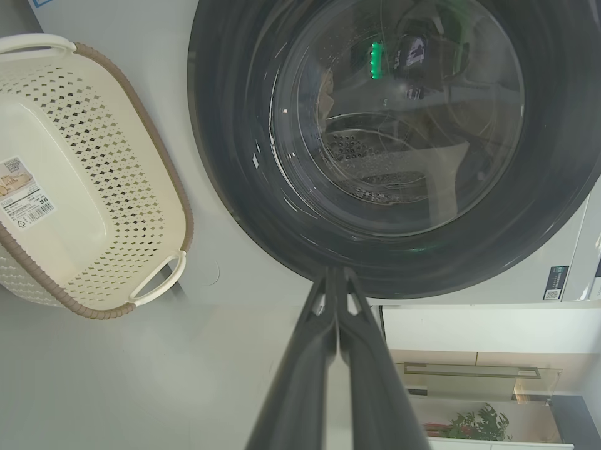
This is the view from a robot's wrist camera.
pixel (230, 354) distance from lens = 82.2 centimetres
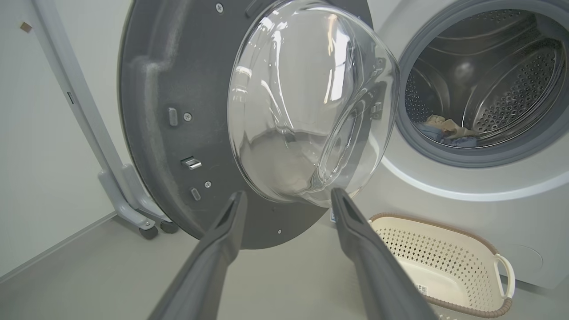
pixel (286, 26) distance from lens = 22.8 centimetres
